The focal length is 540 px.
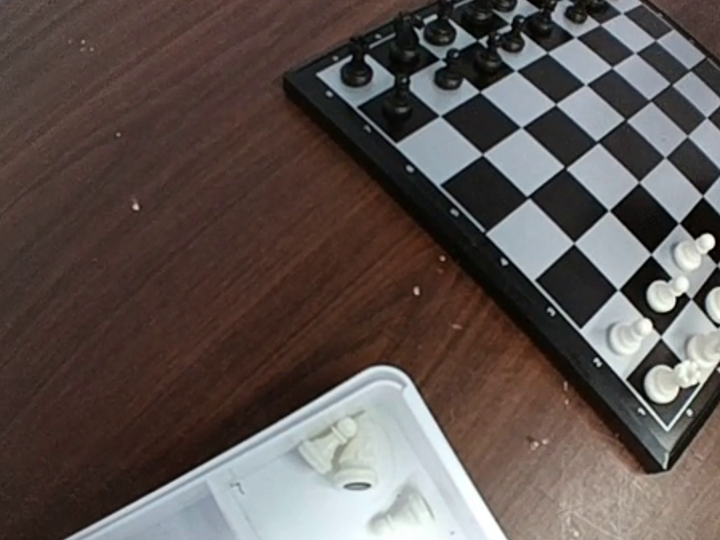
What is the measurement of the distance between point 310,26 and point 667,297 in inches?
10.45

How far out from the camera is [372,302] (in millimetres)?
250

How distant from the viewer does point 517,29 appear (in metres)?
0.297

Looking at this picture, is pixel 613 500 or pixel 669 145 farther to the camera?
pixel 669 145

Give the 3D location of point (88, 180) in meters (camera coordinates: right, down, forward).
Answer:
(-0.150, -0.052, 0.274)

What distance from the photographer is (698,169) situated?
276 mm

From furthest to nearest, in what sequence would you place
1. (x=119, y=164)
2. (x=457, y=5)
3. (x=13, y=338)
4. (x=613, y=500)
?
(x=457, y=5)
(x=119, y=164)
(x=13, y=338)
(x=613, y=500)

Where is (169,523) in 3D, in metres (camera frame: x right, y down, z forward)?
(-0.083, 0.105, 0.202)

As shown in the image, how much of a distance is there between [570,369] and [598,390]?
0.017 meters

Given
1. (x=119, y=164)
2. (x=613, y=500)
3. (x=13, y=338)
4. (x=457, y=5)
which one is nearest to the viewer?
(x=613, y=500)

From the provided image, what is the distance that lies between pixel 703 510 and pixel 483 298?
0.158 meters

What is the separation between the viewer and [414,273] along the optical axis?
257 millimetres

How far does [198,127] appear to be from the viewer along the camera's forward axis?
0.289m

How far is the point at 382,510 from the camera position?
208 millimetres

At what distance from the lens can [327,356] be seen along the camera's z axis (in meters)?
0.239

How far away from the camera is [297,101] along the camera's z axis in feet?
0.961

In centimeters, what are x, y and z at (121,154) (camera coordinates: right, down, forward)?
(-13.4, -6.7, 28.1)

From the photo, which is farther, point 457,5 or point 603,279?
point 457,5

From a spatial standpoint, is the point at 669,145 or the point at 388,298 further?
the point at 669,145

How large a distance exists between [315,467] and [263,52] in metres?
0.244

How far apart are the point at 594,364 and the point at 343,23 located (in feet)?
0.840

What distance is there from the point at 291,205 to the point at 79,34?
0.722 ft

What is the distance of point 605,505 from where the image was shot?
0.214 metres
